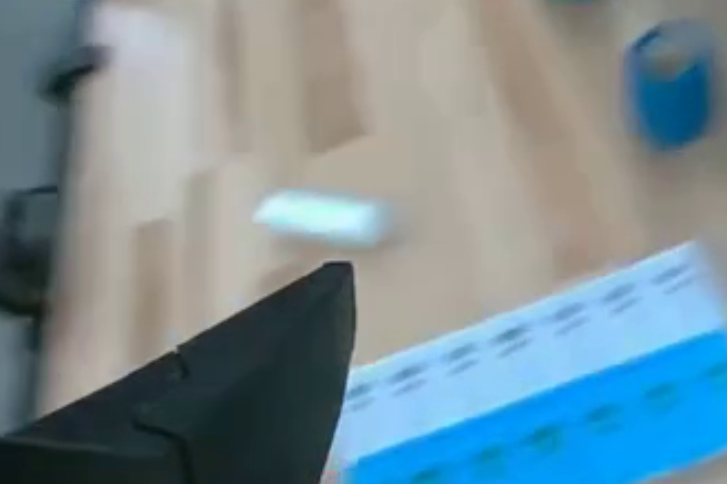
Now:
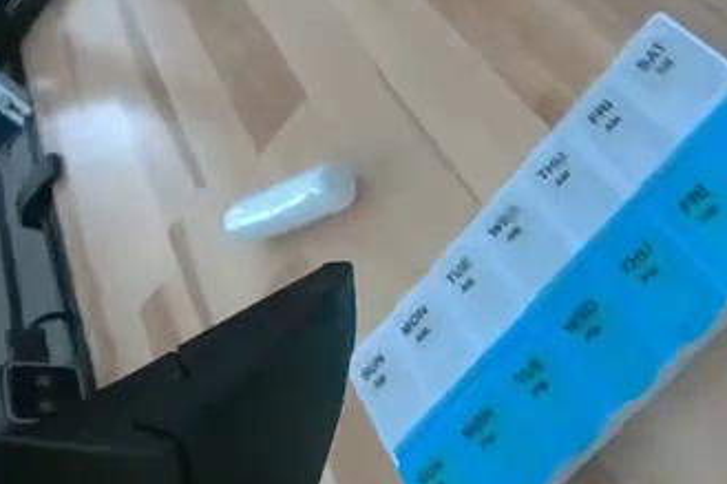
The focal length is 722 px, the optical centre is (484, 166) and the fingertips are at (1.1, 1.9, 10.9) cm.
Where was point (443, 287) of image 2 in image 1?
[438, 360]
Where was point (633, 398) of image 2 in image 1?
out of view
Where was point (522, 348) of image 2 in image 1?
[483, 436]
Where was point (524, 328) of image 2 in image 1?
[490, 422]
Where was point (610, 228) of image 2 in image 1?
[590, 381]
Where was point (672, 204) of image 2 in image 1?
[643, 387]
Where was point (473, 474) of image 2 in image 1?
out of view
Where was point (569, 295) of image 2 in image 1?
[536, 414]
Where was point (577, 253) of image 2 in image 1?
[555, 386]
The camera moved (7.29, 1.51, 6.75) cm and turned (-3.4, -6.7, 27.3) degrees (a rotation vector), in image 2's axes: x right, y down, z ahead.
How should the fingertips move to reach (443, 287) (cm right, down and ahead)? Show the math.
In image 1: (438, 360)
Lens distortion: small
Corrected for the turn = (438, 360) rotated by (3.4, 6.7, -27.3) degrees = (603, 297)
Parallax in x = 603 - 443 = 160 px
Pixels from centre = 603 - 484 = 119 px
Depth = (focal length * move right - pixels from centre * move ahead) / parallax = (722 * 7.29 - 119 * 6.75) / 160 = (5263.38 - 803.25) / 160 = 4460.13 / 160 = 27.9 cm
Right of the camera = (x - centre x) * depth / focal length = (443 - 484) * 27.9 / 722 = -1.6 cm
Down from the camera = (y - centre y) * depth / focal length = (287 - 166) * 27.9 / 722 = 4.7 cm
From the fingertips = (right, down, depth) - fingertips = (-1.6, 4.7, 27.9) - (1.1, 1.9, 10.9) = (-2.7, 2.8, 17.0) cm
Between the fingers? no
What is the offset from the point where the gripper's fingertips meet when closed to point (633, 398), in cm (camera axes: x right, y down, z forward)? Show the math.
In image 1: out of view, so can't triangulate
Depth by eye ~ 22.3 cm
Right of the camera = (x - centre x) * depth / focal length = (633 - 484) * 22.3 / 722 = 4.6 cm
Down from the camera = (y - centre y) * depth / focal length = (398 - 166) * 22.3 / 722 = 7.2 cm
From the fingertips = (right, down, depth) - fingertips = (4.6, 7.2, 22.3) - (1.1, 1.9, 10.9) = (3.5, 5.3, 11.4) cm
Between the fingers? no
